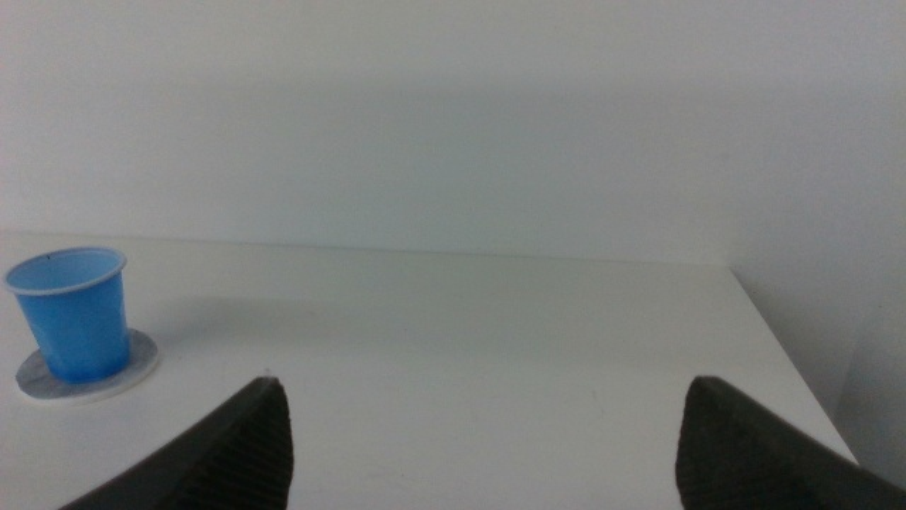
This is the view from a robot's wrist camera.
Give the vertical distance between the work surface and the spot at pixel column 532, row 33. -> 217 millimeters
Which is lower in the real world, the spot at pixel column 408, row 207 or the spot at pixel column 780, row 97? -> the spot at pixel column 408, row 207
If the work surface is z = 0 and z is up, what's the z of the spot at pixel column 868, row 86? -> 180 millimeters
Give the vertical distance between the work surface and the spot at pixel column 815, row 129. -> 141 millimeters
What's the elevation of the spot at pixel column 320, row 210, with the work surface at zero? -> 42 millimeters
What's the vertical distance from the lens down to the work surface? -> 260 millimeters
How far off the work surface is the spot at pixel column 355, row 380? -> 0 millimeters
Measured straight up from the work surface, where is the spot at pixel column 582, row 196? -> 69 millimeters
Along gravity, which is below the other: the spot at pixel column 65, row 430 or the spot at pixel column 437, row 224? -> the spot at pixel column 65, row 430
